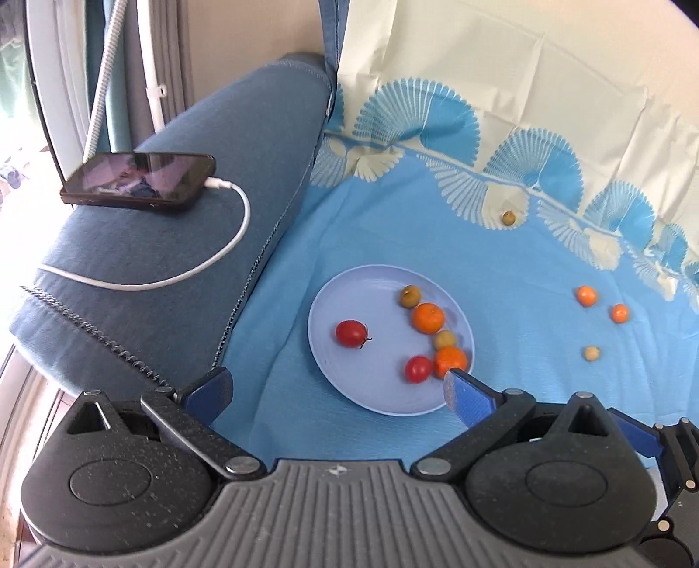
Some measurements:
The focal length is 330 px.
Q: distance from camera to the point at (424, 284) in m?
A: 0.401 meters
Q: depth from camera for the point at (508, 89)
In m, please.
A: 0.486 meters
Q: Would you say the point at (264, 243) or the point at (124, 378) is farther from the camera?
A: The point at (264, 243)
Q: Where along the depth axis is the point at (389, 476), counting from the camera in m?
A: 0.057 meters
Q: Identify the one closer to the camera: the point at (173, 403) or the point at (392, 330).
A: The point at (173, 403)
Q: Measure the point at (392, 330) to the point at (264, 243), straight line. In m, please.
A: 0.182 meters
